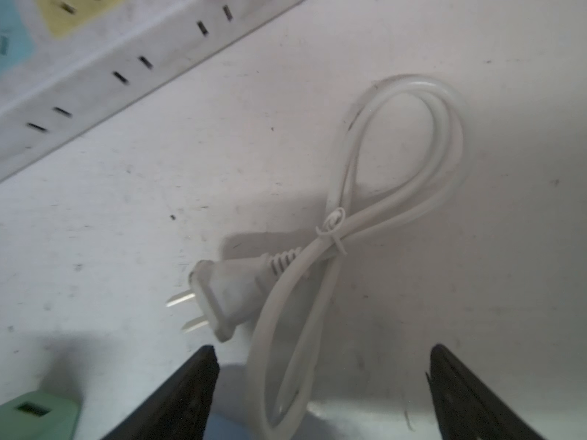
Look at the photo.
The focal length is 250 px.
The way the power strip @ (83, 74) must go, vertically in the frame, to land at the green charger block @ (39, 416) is down.
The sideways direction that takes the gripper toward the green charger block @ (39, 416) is left.
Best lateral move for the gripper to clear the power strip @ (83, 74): right.
